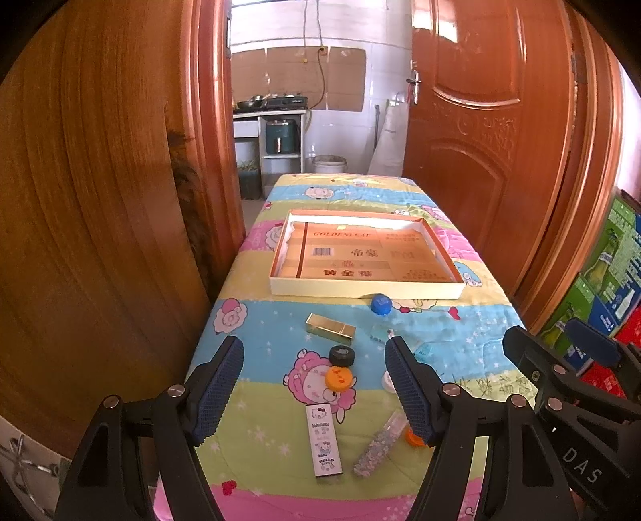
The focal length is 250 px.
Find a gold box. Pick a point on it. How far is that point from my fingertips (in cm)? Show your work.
Where the fingertips would meet: at (315, 338), depth ≈ 13.1 cm
Gold box: at (331, 325), depth ≈ 30.1 cm
Forward = object depth - fingertip depth = 30.1 - 13.1 = 17.0 cm
Right of the fingertips ≈ 1.8 cm
Down from the fingertips ≈ 2.8 cm
Distance = √(forward² + right² + down²) = √(17.0² + 1.8² + 2.8²) = 17.3 cm
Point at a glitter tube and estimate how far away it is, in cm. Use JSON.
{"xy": [381, 443], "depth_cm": 18.5}
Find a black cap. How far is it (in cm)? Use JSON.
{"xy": [341, 356], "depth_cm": 26.5}
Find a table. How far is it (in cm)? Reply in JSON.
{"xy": [257, 345], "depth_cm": 29.2}
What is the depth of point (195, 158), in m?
0.29
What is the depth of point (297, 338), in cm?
30.3
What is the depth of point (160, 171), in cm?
21.3
